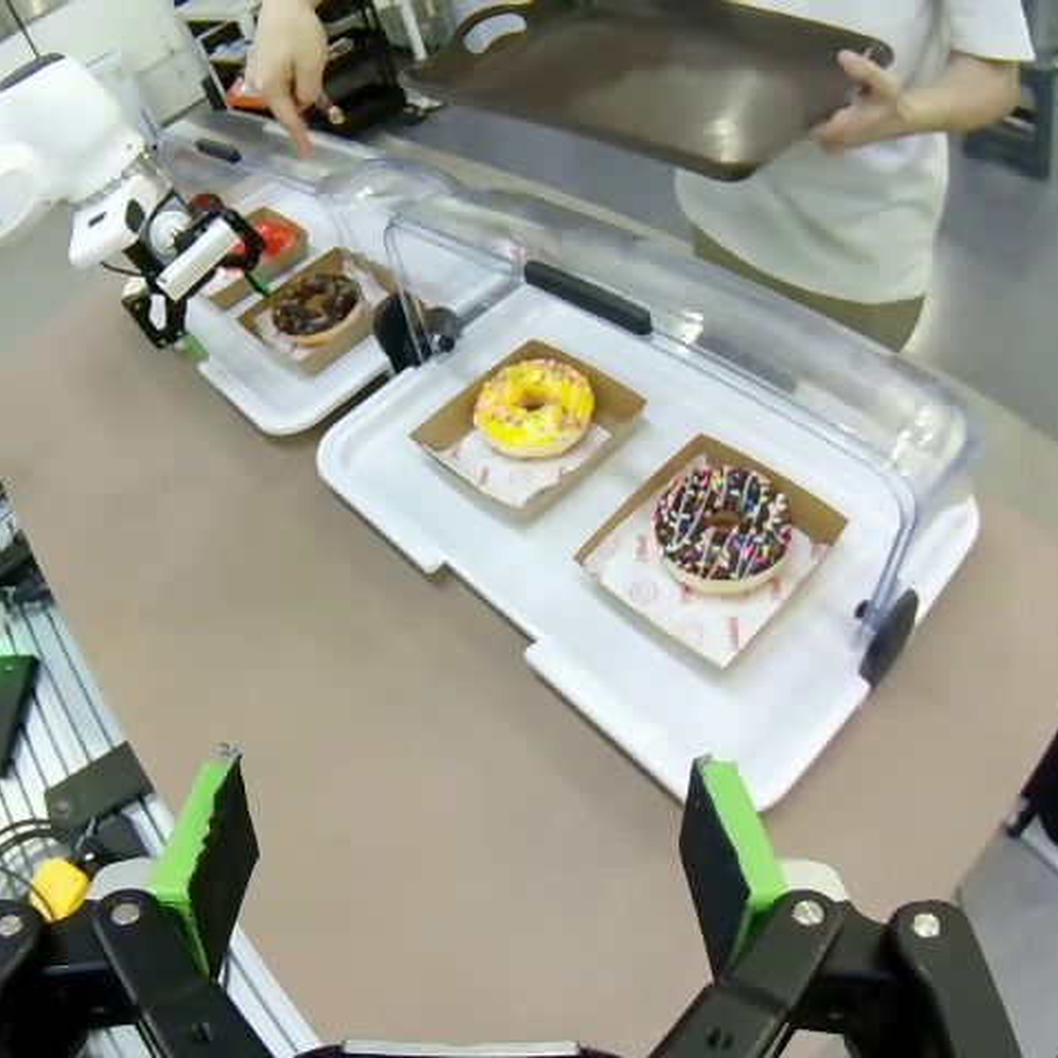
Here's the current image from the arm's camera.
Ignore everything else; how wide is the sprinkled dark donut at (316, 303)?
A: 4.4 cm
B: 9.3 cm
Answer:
B
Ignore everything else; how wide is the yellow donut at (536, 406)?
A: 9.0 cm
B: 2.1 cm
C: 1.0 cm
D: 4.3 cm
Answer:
A
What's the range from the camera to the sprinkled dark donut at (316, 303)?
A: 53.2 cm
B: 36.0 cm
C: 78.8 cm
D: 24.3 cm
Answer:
C
